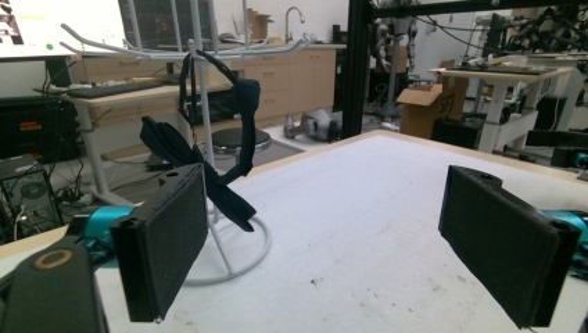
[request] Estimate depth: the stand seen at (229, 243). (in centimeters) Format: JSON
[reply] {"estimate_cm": 34.5}
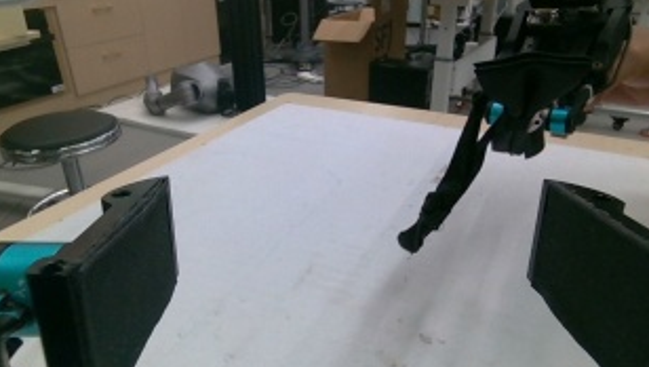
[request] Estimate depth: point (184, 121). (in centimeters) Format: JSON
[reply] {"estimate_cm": 243.0}
